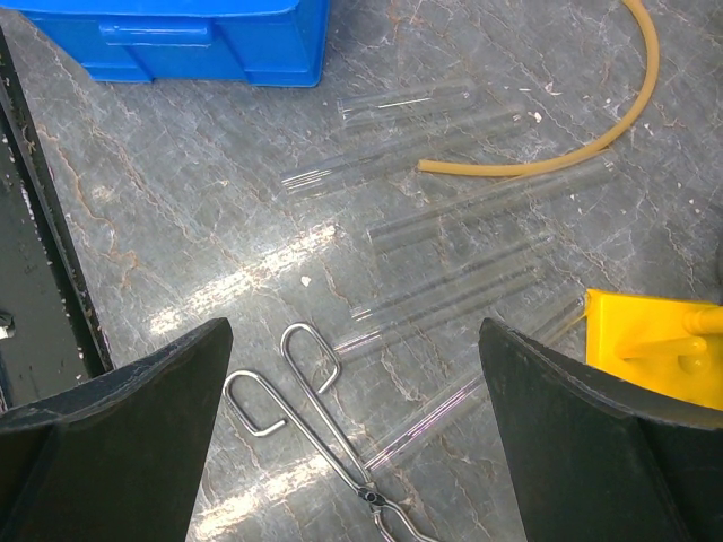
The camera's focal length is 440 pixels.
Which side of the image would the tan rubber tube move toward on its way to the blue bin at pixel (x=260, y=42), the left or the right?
Left.
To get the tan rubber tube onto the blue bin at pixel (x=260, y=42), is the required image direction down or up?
Up.
